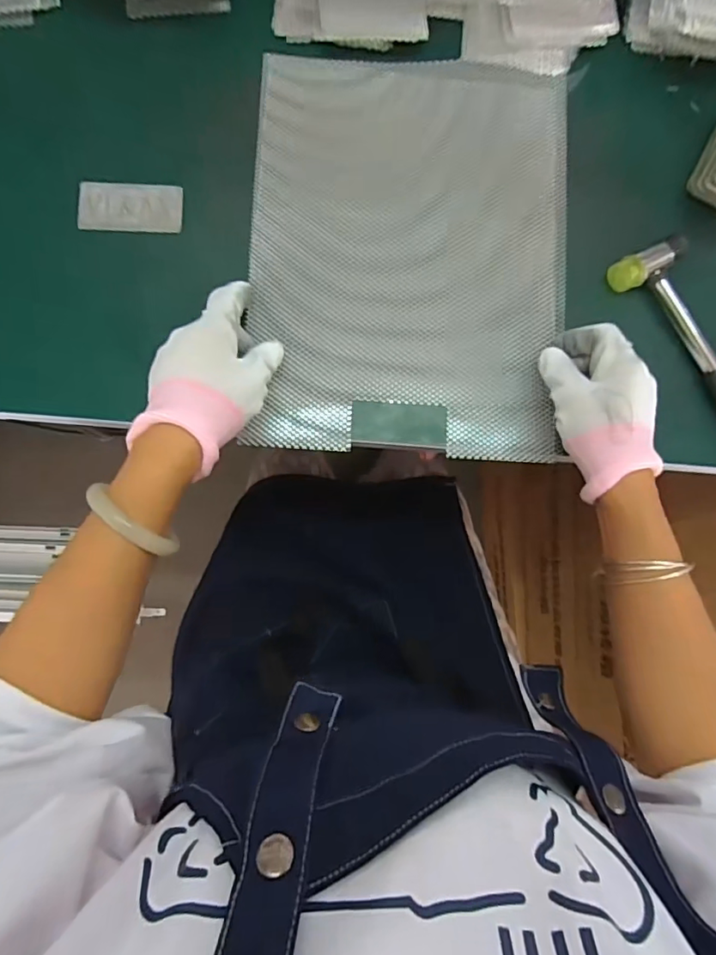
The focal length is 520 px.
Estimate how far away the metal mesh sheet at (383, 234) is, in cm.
41.5
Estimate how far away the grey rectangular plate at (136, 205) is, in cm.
40.9
